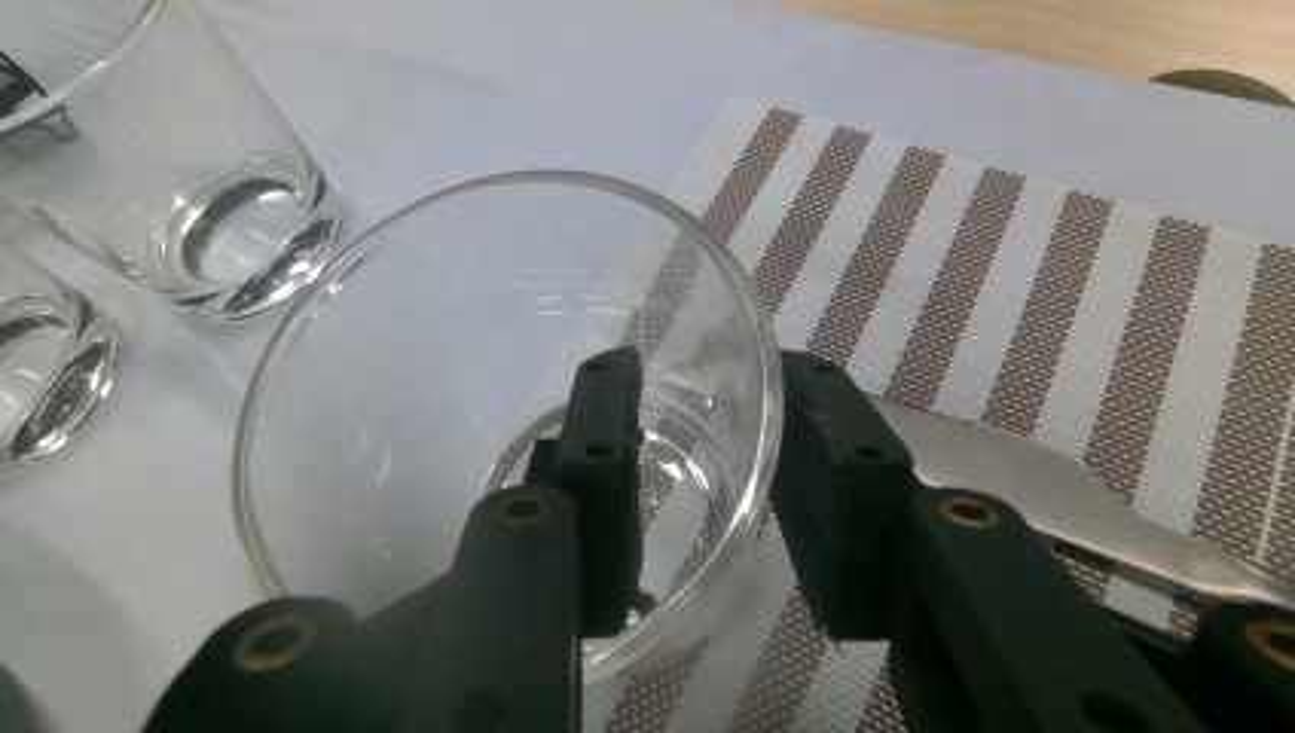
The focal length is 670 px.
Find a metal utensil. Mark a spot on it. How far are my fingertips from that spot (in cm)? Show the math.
Where the fingertips would meet: at (698, 403), depth ≈ 11.2 cm
Metal utensil: at (1067, 496), depth ≈ 14.4 cm
Forward = object depth − fingertip depth = 14.4 − 11.2 = 3.2 cm
Right of the fingertips ≈ 8.3 cm
Down from the fingertips ≈ 2.2 cm
Distance = √(forward² + right² + down²) = √(3.2² + 8.3² + 2.2²) = 9.2 cm
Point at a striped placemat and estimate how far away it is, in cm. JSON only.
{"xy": [1067, 276], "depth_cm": 17.1}
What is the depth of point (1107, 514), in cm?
14.2
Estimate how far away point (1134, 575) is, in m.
0.138
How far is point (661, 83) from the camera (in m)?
0.230
